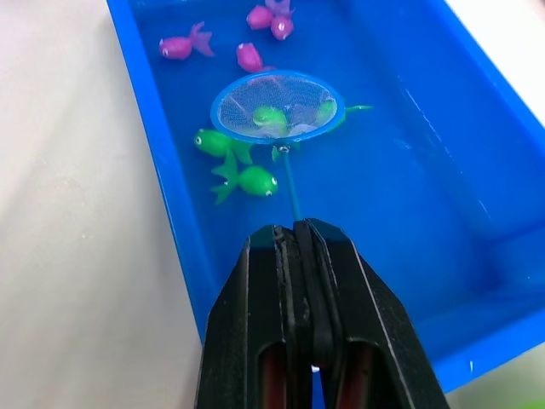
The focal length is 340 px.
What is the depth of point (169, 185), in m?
0.144
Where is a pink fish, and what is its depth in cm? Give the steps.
Location: (174, 47)
Edges: (159, 44), (209, 38)
Apparent size = √((209 - 159)² + (44 - 38)²) = 50 px
Actual size ≈ 3.6 cm
Depth = focal length × actual size / apparent size = 340 × 3.6 / 50 = 24.5 cm
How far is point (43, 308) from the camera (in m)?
0.177
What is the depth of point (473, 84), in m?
0.192
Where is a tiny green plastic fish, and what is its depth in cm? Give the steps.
Location: (267, 117)
Edges: (253, 121), (287, 121)
Apparent size = 287 - 253 = 34 px
Actual size ≈ 1.9 cm
Depth = focal length × actual size / apparent size = 340 × 1.9 / 34 = 19.0 cm
